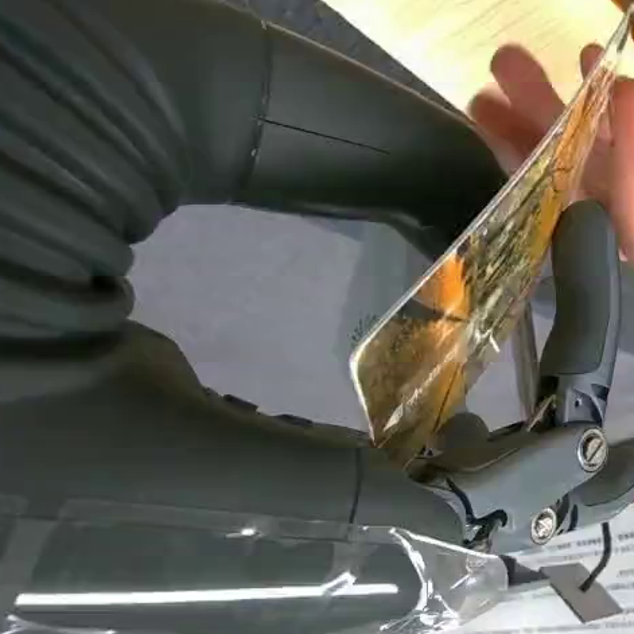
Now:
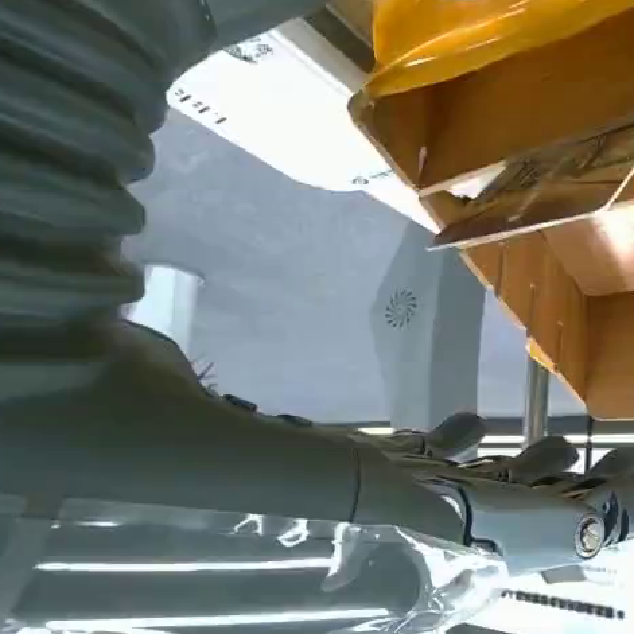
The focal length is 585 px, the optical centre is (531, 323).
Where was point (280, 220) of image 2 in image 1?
[226, 282]
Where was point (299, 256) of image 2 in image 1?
[253, 321]
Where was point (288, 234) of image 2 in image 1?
[238, 298]
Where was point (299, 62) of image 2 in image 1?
out of view
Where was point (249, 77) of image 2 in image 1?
out of view
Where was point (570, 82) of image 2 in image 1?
out of view
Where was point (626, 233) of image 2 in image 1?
out of view
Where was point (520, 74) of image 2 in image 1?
out of view
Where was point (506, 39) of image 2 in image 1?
out of view
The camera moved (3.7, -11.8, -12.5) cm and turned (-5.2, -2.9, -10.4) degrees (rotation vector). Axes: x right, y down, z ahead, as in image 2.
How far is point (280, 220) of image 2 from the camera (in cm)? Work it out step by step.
In image 1: (226, 282)
Lens distortion: small
Without the rotation = (226, 282) rotated by (5.2, 2.9, 10.4) degrees = (275, 179)
Disparity in y = 179 − 220 = -41 px
Pixels from centre = 179 − 323 = -144 px
Depth = (focal length × move down − pixels from centre × move ahead) / disparity = (585 × (-11.8) − (-144) × (-12.5)) / (-41) = (-6903 − 1800) / (-41) = -8703 / (-41) = 212.3 cm
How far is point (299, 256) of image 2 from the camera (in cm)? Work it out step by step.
In image 1: (253, 321)
Lens distortion: small
Without the rotation = (253, 321) rotated by (5.2, 2.9, 10.4) degrees = (296, 222)
Disparity in y = 222 − 256 = -34 px
Pixels from centre = 222 − 323 = -101 px
Depth = (focal length × move down − pixels from centre × move ahead) / disparity = (585 × (-11.8) − (-101) × (-12.5)) / (-34) = (-6903 − 1262.5) / (-34) = -8165.5 / (-34) = 240.2 cm
